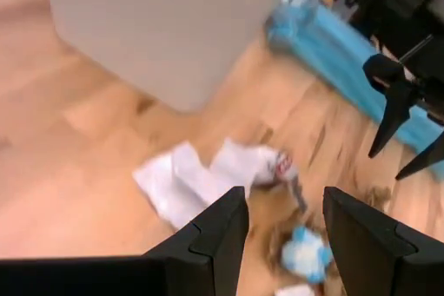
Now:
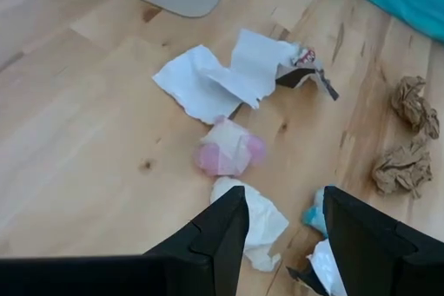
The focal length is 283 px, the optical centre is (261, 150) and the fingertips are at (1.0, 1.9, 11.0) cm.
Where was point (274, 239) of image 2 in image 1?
out of view
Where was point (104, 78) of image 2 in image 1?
[85, 171]
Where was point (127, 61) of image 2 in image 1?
[111, 154]
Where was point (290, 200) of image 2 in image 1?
out of view
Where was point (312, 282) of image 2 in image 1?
out of view
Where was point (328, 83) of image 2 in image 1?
[299, 193]
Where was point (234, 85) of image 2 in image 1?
[208, 192]
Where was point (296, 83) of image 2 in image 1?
[271, 189]
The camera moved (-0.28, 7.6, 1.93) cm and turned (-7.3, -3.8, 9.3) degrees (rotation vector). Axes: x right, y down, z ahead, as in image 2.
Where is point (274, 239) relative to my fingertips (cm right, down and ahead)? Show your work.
In image 1: out of view, so can't triangulate
Depth by eye ≈ 22.5 cm
Right of the camera = (x − centre x) × depth / focal length = (274 − 261) × 22.5 / 283 = 1.0 cm
Down from the camera = (y − centre y) × depth / focal length = (239 − 150) × 22.5 / 283 = 7.1 cm
From the fingertips = (right, down, depth) − fingertips = (1.0, 7.1, 22.5) − (1.0, 1.9, 11.0) = (0.0, 5.2, 11.5) cm
Between the fingers? no
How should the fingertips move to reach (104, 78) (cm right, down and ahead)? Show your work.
In image 1: (85, 171)
Lens distortion: small
With the camera's turn undone = (85, 171) rotated by (7.3, 3.8, -9.3) degrees = (114, 160)
Shift in y = 160 − 78 = 82 px
Pixels from centre = 160 − 150 = 10 px
Depth = (focal length × move down − pixels from centre × move ahead) / shift = (283 × 7.6 − 10 × 1.93) / 82 = (2150.8 − 19.3) / 82 = 2131.5 / 82 = 26.0 cm
Right of the camera ≈ -14.6 cm
Down from the camera ≈ -6.7 cm
From the fingertips = (right, down, depth) − fingertips = (-14.6, -6.7, 26.0) − (1.0, 1.9, 11.0) = (-15.6, -8.6, 15.0) cm
Between the fingers? no
